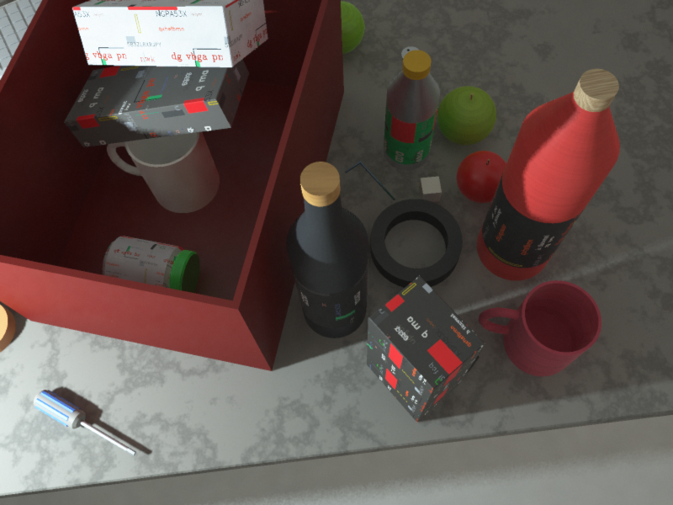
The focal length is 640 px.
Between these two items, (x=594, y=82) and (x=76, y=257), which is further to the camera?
(x=76, y=257)

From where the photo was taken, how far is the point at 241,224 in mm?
806

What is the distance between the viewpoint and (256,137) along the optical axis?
0.858m

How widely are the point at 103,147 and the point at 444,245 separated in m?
0.466

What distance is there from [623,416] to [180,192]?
0.566 metres

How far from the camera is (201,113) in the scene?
664 mm

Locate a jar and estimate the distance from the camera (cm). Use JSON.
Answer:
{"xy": [152, 263], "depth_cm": 71.8}

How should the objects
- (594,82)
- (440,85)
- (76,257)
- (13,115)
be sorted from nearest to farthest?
(594,82), (13,115), (76,257), (440,85)

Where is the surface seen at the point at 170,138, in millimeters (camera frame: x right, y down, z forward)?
(-210, -144, 805)

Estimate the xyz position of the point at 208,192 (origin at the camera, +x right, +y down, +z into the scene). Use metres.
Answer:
(-0.161, -0.076, 0.802)

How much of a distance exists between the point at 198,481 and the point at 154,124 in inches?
45.35

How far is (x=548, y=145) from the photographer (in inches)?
21.45

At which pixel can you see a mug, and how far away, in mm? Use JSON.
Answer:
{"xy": [175, 178], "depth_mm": 740}

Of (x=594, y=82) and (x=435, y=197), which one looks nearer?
(x=594, y=82)

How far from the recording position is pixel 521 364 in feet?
2.329

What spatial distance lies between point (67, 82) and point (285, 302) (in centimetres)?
36.0

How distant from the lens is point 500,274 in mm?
762

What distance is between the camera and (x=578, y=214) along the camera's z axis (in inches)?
24.62

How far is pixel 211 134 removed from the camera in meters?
0.863

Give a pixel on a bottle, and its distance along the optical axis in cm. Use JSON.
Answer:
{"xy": [328, 256], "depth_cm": 55.5}
